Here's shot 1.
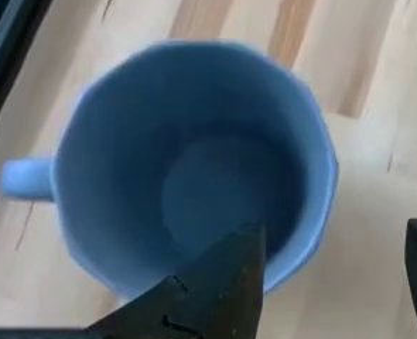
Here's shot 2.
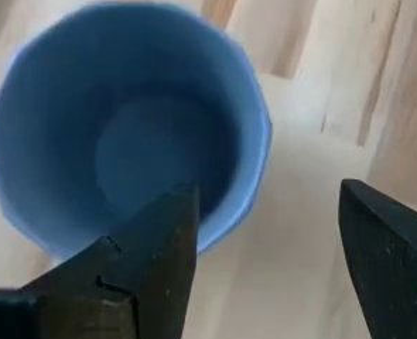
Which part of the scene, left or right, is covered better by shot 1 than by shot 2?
left
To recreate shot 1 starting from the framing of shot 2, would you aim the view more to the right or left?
left
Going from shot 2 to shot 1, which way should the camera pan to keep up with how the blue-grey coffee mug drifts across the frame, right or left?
right
